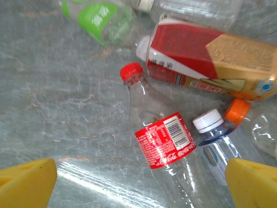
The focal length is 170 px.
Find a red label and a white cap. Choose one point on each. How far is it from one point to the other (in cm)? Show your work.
Red label: at (164, 141), depth ≈ 17.9 cm
White cap: at (212, 125), depth ≈ 19.0 cm
Offset across the image ≈ 5.7 cm
Depth offset = 19.0 − 17.9 = 1.1 cm
Straight-line distance = √(offset across the image² + depth offset²) = √(5.7² + 1.1²) = 5.8 cm
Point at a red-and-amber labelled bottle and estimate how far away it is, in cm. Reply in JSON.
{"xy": [208, 60], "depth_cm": 17.5}
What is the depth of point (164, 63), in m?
0.188
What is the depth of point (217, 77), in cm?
18.0
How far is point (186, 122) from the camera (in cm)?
23.7
